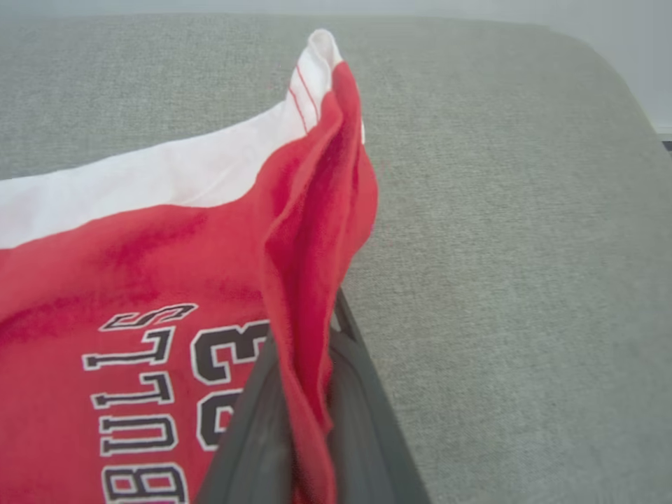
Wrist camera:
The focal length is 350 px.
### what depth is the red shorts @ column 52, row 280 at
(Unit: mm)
about 128mm

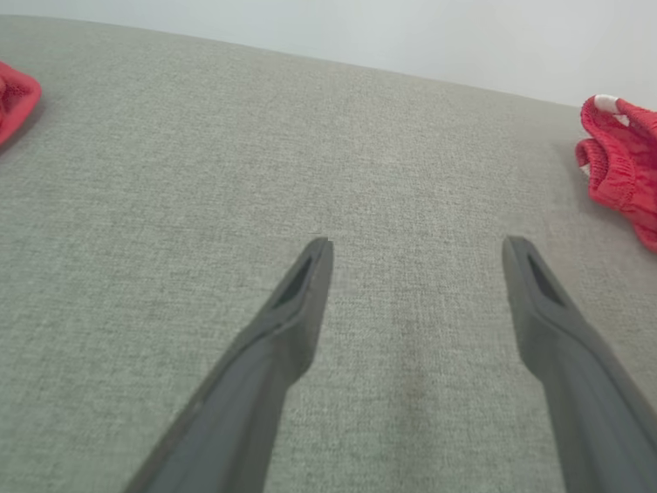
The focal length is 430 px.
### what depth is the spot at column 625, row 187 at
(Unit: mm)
about 214mm

